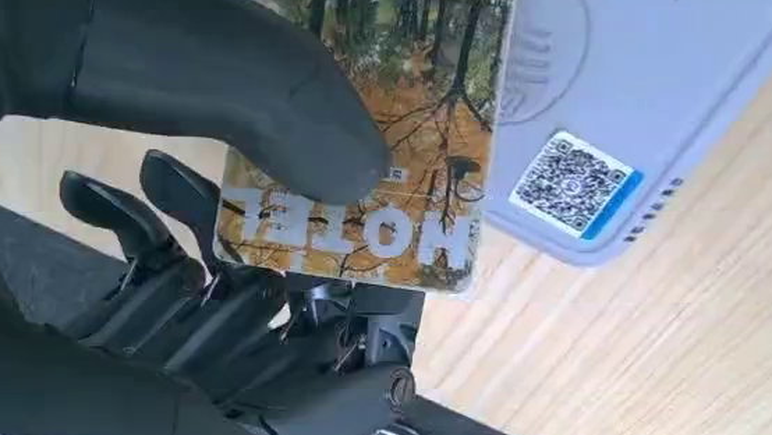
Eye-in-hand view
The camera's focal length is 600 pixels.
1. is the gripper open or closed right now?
Closed on a card
2. Tell me if the QR code sticker seen at (570, 184) would slide into a 5 centimeters opening without touching the sides. Write 1 for yes and 0 for no.
1
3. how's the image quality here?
Bright but a bit soft
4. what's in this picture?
Black robotic fingers are holding a card with an autumn forest print and the word HOTEL, next to a pale device with a QR code sticker on a light wood surface.
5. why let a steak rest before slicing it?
Resting helps the meat hold onto its juices when it's cut.
